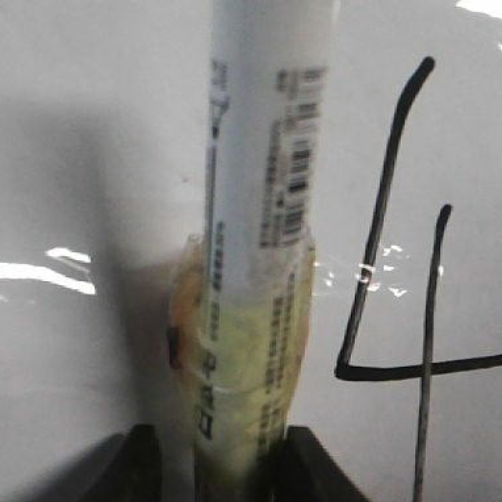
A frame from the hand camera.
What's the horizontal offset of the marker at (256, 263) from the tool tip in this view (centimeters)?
Looks like 0.5 cm to the right.
